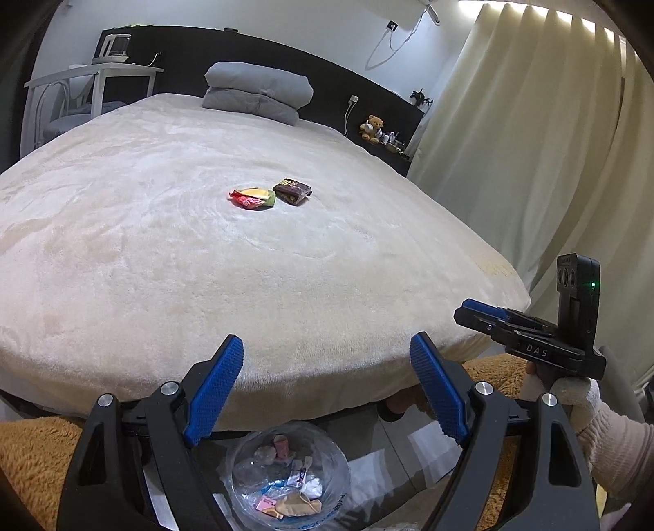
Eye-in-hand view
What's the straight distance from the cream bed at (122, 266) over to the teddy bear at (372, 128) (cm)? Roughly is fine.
227 centimeters
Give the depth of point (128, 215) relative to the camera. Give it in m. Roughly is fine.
0.22 meters
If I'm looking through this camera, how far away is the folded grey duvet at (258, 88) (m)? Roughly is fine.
1.17 meters
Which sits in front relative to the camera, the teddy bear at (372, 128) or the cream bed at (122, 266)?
the cream bed
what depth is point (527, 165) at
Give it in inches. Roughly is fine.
40 inches
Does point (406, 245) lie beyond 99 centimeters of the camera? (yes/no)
no
